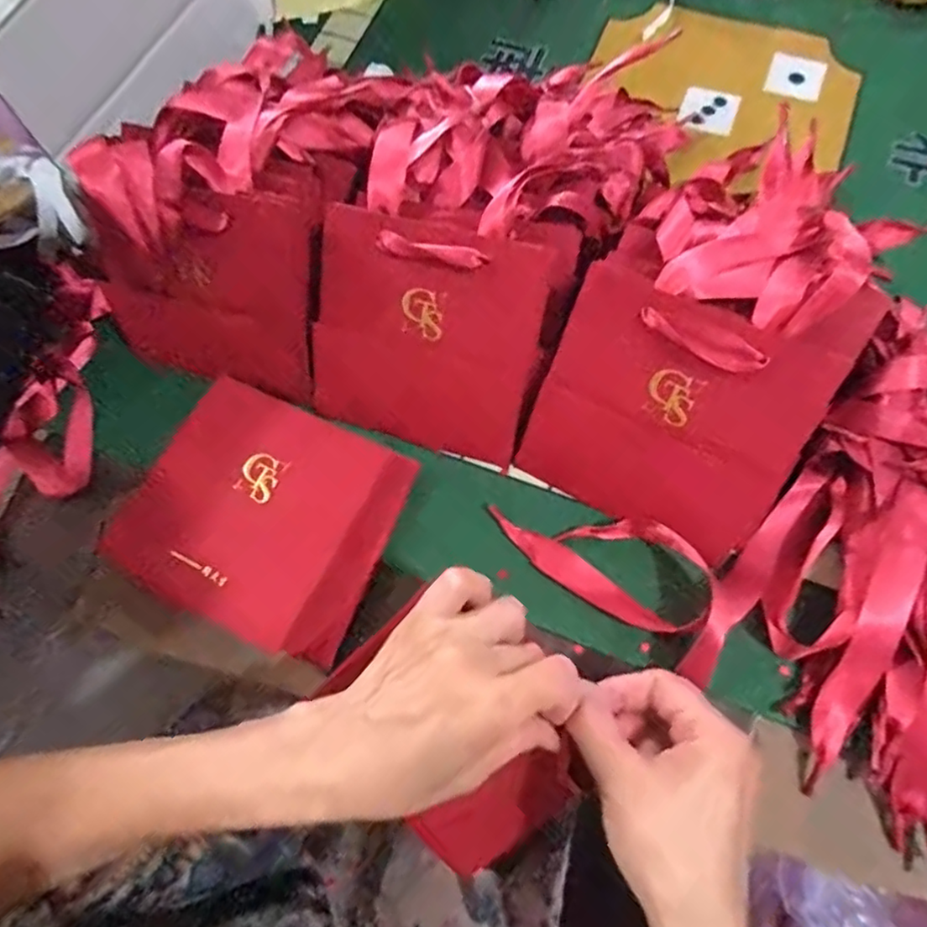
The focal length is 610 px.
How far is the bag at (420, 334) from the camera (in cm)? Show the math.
Endpoints: (317, 301), (540, 355)
Real size ≈ 14.3 cm
Size in pixels = √((540 - 317)² + (355 - 301)²) = 229 px
Distance = focal length · real size / size in pixels = 610 · 14.3 / 229 = 38.1 cm
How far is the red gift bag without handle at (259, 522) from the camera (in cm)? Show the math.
Endpoints: (123, 500), (358, 605)
Real size ≈ 16.4 cm
Size in pixels = √((358 - 123)² + (605 - 500)²) = 257 px
Distance = focal length · real size / size in pixels = 610 · 16.4 / 257 = 38.9 cm
